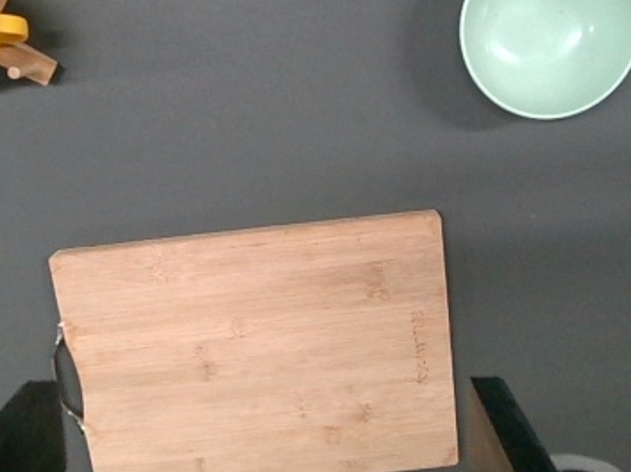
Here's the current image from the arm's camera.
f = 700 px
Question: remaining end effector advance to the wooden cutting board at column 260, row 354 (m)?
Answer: Something like 0.424 m.

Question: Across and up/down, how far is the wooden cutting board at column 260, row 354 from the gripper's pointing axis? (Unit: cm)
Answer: It's 3.4 cm left and 14.3 cm down in the gripper's frame.

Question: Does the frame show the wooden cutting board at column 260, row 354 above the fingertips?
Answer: Yes.

